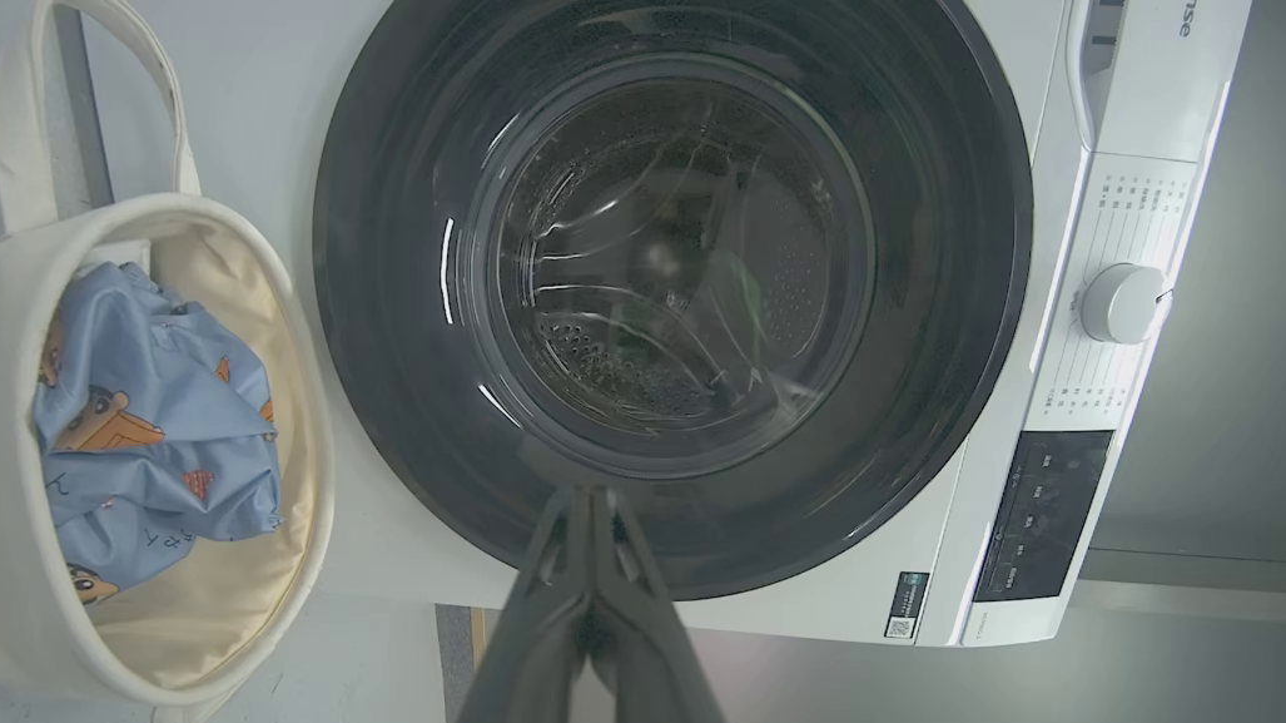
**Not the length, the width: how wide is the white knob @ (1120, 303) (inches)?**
My estimate is 2.0 inches.

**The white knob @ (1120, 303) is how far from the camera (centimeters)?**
Looks like 40.6 centimeters.

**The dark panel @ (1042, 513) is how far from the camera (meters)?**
Around 0.490 meters.

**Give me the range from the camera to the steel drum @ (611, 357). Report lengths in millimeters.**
It's roughly 499 millimeters from the lens.

